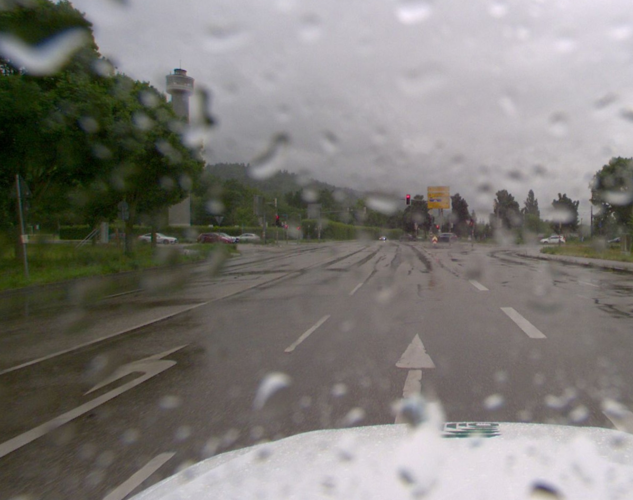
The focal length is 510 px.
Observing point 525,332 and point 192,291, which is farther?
point 192,291

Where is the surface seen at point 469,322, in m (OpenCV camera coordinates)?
(2.58, 1.21, 8.29)

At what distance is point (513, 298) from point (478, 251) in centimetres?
4841

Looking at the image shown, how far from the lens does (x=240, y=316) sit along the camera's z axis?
1057 centimetres

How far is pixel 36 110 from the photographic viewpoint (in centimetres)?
2214

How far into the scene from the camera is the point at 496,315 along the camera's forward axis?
8.79 m

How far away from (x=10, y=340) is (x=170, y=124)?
26.3 m

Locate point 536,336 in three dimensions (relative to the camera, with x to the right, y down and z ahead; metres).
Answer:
(3.19, 1.27, 6.97)

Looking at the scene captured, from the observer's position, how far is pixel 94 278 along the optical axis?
21.3 metres

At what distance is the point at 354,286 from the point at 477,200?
1819 inches

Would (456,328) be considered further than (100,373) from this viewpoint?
Yes

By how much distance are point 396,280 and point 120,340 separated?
8873mm

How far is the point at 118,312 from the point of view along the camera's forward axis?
39.5ft

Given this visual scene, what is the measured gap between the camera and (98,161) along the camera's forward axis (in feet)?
87.3

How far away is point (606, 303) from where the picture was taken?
9875mm

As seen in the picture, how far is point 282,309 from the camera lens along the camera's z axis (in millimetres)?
10841

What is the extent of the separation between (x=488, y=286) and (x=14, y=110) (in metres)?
18.4

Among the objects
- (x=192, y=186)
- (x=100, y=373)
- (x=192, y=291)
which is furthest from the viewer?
(x=192, y=186)

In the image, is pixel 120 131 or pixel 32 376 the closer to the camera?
pixel 32 376

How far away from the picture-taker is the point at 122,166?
27802mm

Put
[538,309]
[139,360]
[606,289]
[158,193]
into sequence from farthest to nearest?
1. [158,193]
2. [606,289]
3. [538,309]
4. [139,360]

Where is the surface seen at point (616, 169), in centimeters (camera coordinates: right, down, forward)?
(3004, -789, 4562)

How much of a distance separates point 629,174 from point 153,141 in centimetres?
4063
